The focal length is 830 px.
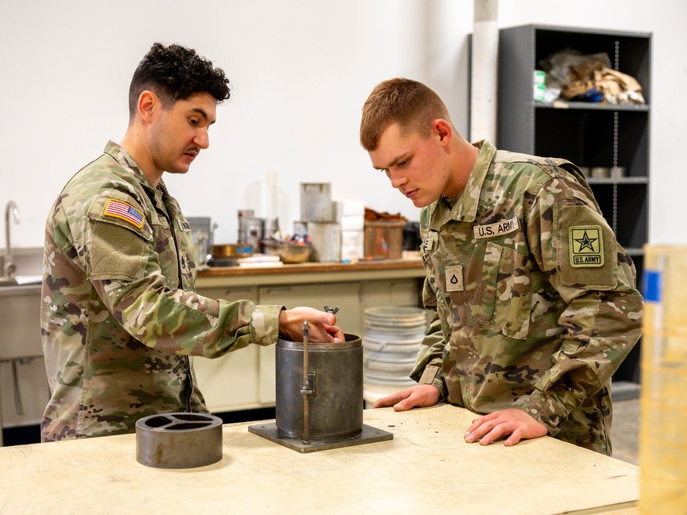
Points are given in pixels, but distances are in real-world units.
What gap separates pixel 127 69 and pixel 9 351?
1848mm

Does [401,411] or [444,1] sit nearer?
[401,411]

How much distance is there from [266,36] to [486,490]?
4158 mm

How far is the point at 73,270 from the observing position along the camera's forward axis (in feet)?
6.77

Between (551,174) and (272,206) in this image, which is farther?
(272,206)

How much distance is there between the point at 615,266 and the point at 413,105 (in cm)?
66

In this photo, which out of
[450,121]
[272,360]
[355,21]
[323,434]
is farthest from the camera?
[355,21]

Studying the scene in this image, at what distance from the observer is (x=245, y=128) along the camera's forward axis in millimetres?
5212

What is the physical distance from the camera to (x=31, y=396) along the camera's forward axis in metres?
4.70

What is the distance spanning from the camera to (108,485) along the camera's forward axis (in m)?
1.64

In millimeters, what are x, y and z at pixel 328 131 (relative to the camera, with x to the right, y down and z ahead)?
(-102, -833, 5456)

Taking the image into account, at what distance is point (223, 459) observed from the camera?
5.97 feet

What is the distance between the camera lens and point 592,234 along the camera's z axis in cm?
201

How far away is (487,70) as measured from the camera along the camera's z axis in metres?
5.68

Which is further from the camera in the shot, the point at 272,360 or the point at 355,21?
the point at 355,21

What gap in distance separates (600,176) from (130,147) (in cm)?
432

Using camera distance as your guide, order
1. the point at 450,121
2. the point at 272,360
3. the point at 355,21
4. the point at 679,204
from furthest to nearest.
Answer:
the point at 679,204 > the point at 355,21 > the point at 272,360 > the point at 450,121

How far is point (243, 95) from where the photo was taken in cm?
520

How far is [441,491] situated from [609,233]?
0.80 m

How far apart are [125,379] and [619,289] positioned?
1.24 m

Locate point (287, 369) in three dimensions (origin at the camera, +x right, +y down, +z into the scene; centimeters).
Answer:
(-13, 26, 195)

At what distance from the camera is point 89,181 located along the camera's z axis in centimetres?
203

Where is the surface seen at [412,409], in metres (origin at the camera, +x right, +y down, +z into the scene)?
(0.19, 0.42, 2.28)
